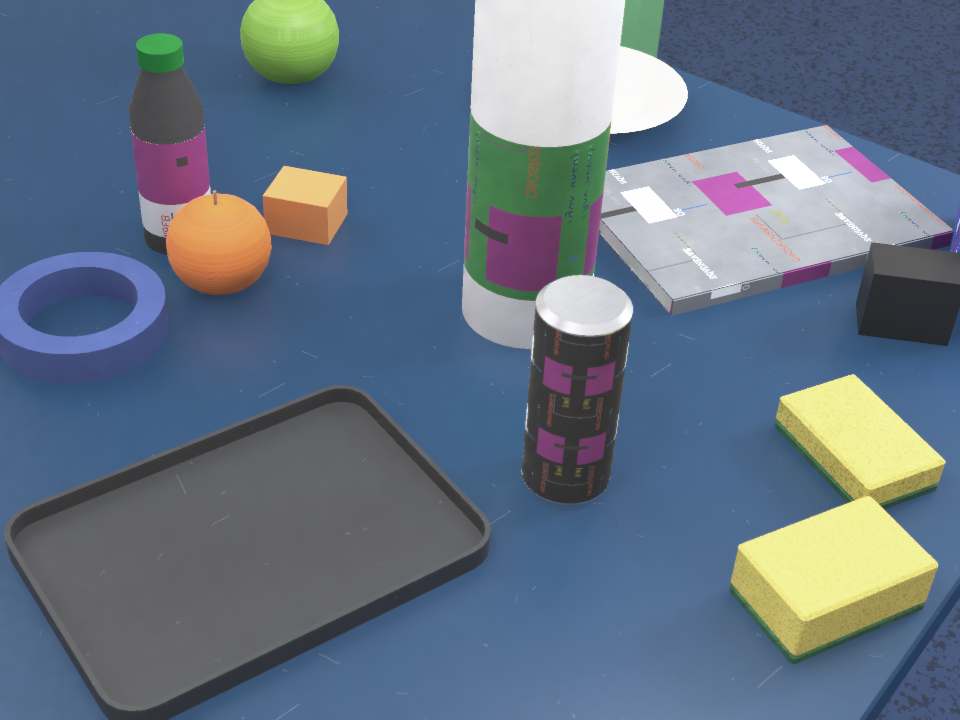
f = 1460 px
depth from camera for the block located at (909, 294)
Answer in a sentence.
The range from the camera to the block located at (909, 294) is 38.2 inches.

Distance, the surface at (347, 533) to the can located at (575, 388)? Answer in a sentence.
distance from the surface at (347, 533) to the can located at (575, 388) is roughly 6.1 inches

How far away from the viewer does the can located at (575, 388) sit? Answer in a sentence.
From the viewpoint of this photo, the can located at (575, 388) is 31.4 inches away.

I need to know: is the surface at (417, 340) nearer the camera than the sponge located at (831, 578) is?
no

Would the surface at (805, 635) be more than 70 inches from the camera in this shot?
no

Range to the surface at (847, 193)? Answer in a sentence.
Measured from the camera, the surface at (847, 193) is 43.8 inches away.

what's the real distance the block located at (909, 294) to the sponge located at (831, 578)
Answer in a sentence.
A straight line from the block located at (909, 294) to the sponge located at (831, 578) would be 10.8 inches long.

